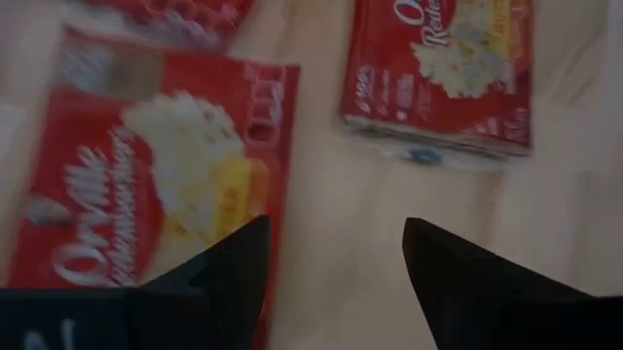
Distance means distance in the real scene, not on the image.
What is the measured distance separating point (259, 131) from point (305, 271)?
7.0cm

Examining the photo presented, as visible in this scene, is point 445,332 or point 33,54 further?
point 33,54

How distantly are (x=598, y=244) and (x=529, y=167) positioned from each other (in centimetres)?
5.8

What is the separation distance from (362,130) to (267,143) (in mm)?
52

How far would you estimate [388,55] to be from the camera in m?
0.163

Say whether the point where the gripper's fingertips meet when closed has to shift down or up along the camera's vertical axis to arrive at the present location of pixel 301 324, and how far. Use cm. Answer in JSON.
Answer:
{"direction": "down", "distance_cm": 4.9}

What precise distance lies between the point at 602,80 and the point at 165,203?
0.853 feet

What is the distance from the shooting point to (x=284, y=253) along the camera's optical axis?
15.1cm

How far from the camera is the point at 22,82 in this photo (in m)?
0.146

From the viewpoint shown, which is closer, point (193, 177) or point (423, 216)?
point (193, 177)

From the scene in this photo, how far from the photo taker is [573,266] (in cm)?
17.1

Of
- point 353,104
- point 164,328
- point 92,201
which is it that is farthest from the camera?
point 353,104

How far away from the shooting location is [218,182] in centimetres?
14.1

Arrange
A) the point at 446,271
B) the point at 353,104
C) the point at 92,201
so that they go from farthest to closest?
the point at 353,104 > the point at 92,201 > the point at 446,271

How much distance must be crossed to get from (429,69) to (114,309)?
0.564 feet

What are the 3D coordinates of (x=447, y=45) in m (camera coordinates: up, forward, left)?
(0.072, 0.170, -0.073)

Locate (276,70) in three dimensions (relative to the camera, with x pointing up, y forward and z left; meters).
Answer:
(0.053, 0.155, 0.018)

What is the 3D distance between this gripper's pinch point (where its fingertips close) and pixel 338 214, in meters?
0.048

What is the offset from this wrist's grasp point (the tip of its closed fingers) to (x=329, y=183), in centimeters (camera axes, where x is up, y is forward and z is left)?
(1.6, 4.9, 0.2)

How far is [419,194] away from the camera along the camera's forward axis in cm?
16.5

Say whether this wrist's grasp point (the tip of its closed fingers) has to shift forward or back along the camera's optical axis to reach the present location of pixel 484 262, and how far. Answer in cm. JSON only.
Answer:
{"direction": "back", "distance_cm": 3.8}

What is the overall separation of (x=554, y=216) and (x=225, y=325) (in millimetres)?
188

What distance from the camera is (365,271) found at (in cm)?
15.4

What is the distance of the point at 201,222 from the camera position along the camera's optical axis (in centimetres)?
13.8

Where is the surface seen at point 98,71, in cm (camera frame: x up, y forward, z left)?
(4.8, 14.1, 9.7)

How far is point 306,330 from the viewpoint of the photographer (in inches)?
5.75

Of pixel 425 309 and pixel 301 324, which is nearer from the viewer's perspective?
pixel 425 309
